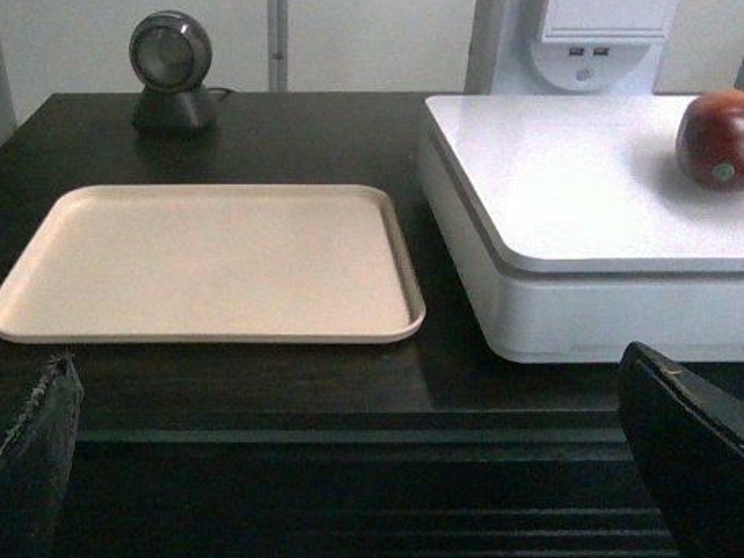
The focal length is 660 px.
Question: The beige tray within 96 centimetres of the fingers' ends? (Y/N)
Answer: Y

